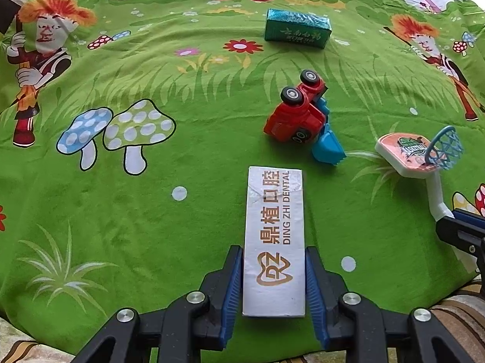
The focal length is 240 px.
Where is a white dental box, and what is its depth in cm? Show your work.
Position in the image: (274, 244)
Edge pixels: (244, 241), (305, 242)
Apparent span = √((305 - 244)² + (242 - 241)²) = 61 px
True span ≈ 3.0 cm
Distance = focal length × true span / apparent span = 240 × 3.0 / 61 = 11.8 cm
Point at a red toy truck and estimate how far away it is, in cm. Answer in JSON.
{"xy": [297, 112], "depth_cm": 14.3}
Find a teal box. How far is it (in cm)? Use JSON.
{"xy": [298, 29], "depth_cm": 21.1}
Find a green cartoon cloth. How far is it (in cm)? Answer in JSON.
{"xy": [81, 217], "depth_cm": 12.0}
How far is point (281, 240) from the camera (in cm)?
11.7
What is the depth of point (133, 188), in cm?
13.6
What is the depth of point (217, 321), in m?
0.069
